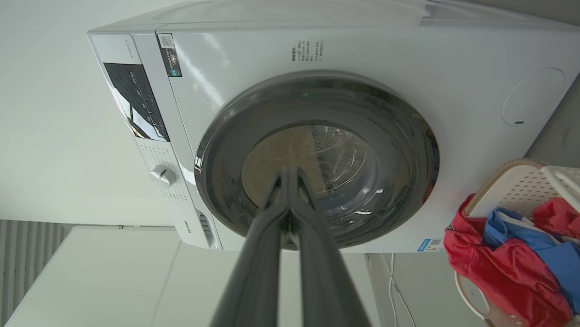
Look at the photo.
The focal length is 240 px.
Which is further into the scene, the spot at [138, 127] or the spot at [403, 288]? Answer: spot at [403, 288]
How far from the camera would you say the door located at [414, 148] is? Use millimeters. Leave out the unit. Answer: 426
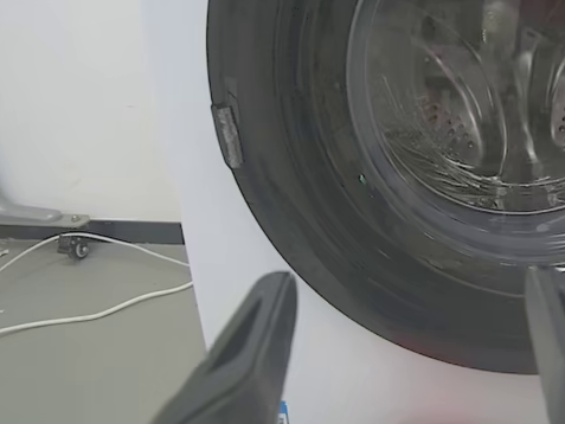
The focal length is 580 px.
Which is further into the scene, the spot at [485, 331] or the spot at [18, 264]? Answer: spot at [18, 264]
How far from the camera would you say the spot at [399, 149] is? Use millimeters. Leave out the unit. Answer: 505
